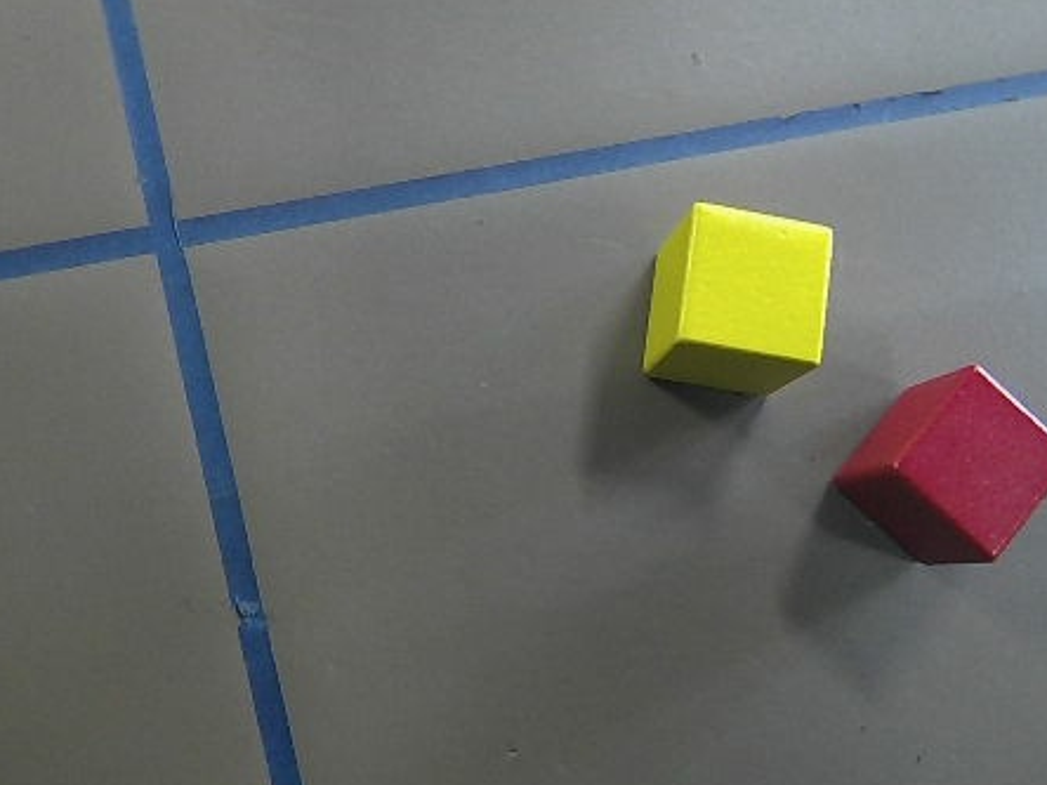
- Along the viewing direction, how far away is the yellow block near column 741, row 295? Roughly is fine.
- Somewhere near 36 cm.
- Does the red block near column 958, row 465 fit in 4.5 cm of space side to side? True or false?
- false
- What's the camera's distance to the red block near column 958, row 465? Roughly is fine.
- I'd estimate 37 cm.
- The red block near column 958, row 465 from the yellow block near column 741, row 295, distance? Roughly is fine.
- roughly 9 cm
